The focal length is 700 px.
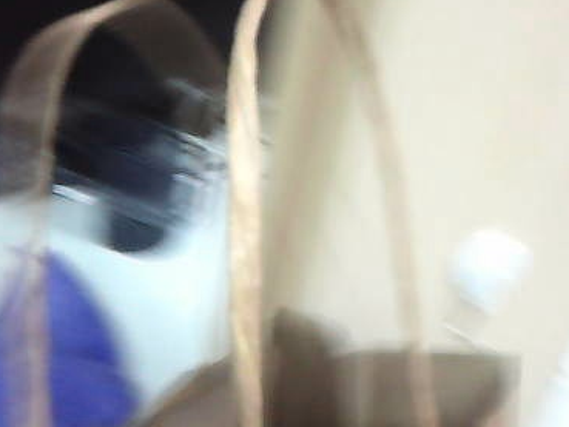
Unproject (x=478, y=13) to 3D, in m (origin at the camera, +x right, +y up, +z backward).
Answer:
(0.065, 0.067, -0.235)

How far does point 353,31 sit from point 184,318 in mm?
382

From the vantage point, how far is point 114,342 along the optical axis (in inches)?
20.29

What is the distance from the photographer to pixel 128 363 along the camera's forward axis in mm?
515

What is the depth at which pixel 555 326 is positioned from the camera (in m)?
0.36

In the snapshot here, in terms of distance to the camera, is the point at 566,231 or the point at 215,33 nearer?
the point at 566,231

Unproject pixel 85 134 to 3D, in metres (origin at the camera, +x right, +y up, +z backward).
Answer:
(-0.207, 0.082, -0.754)

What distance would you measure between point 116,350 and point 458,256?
11.83 inches

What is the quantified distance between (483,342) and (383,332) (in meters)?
0.07

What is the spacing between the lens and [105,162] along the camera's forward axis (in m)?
0.69

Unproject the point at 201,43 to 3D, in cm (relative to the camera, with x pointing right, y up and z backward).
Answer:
(-8.5, 17.4, -74.1)

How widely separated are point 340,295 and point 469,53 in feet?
0.34

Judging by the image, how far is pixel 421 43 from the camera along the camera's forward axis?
0.23 metres

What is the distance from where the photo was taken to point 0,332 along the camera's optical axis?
0.47 m

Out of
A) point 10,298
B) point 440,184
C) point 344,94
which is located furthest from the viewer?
point 10,298

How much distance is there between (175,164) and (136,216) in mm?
66

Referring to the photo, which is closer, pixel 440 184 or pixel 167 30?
pixel 440 184

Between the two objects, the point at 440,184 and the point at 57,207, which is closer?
the point at 440,184

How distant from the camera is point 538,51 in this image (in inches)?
10.02

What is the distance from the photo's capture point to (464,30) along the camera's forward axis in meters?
0.24

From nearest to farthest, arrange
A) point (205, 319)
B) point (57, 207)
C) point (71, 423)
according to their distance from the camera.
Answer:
point (71, 423)
point (205, 319)
point (57, 207)

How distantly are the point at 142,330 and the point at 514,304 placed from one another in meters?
0.31

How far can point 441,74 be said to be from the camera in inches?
9.56
